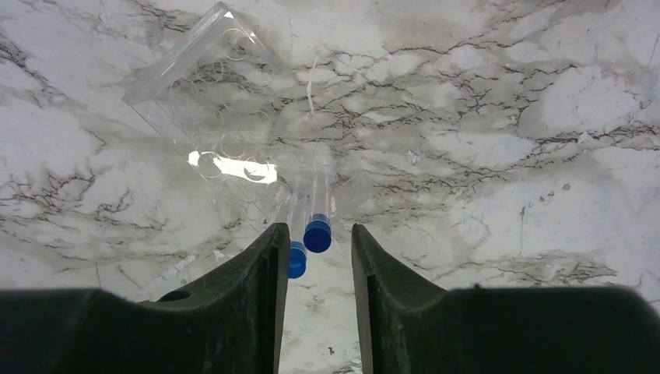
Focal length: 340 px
Prompt: Suppose the blue-stoppered tube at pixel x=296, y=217 and the blue cap at pixel x=296, y=257 were aligned directly in front of the lens, one behind the other. Which would be hidden, the blue-stoppered tube or the blue cap at pixel x=296, y=257?
Response: the blue-stoppered tube

Prompt: If depth keying removed only the more distant of the blue stopper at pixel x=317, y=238 and the blue-stoppered tube, would the blue-stoppered tube stay in the picture?
Response: no

